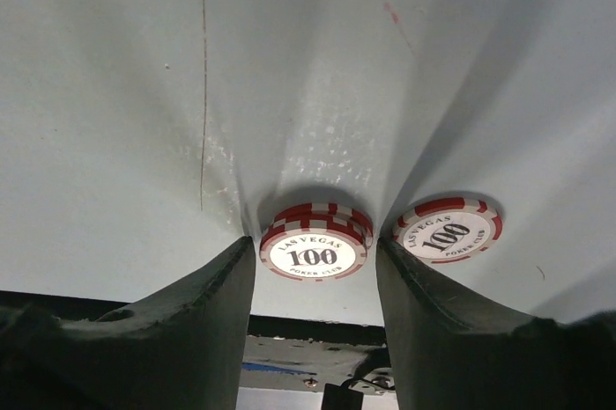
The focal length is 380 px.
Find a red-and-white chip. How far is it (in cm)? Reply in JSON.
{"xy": [449, 229], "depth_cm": 13.6}
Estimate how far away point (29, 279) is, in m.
0.18
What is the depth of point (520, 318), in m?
0.07
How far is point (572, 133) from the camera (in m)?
0.10
